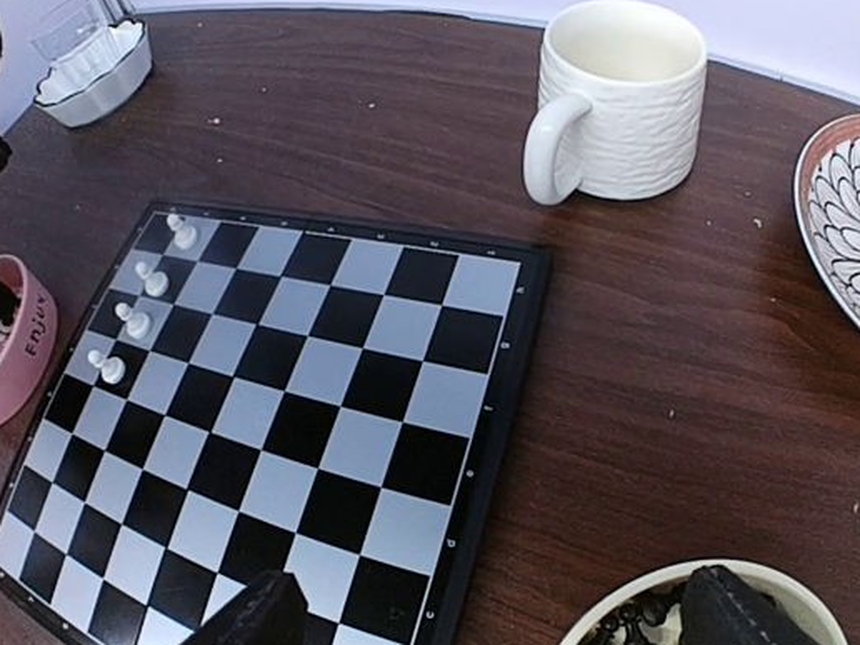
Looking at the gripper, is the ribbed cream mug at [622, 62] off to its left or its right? Right.
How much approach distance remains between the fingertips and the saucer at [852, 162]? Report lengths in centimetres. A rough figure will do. 26 centimetres.
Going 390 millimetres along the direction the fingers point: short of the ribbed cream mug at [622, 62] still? No.
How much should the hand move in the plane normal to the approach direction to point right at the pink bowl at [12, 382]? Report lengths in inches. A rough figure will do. 12 inches left, then 3 inches down.
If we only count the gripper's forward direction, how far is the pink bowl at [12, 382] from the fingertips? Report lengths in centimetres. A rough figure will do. 17 centimetres.
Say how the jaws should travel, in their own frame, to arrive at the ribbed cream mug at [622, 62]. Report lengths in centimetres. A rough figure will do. 8 centimetres right, then 9 centimetres up, then 29 centimetres forward.
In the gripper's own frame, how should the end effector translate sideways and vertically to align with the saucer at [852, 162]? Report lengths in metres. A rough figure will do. 0.24 metres right, then 0.05 metres up.
